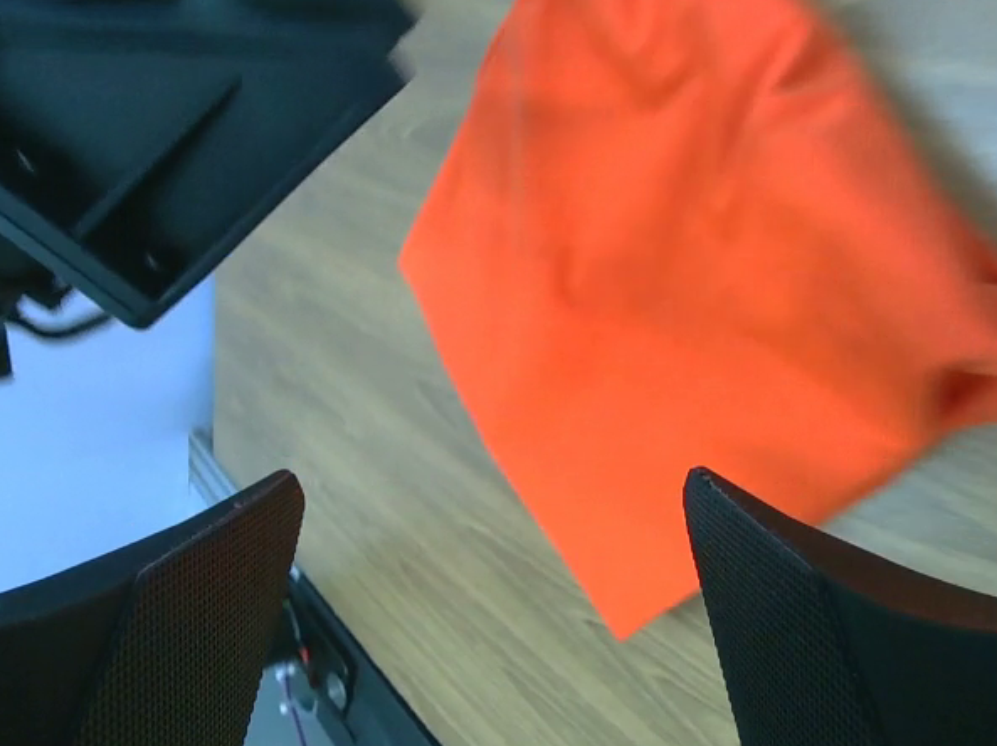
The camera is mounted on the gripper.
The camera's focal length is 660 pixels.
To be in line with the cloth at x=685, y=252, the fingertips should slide 3 in to the right.
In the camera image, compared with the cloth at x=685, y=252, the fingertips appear lower.
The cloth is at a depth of 10 in.
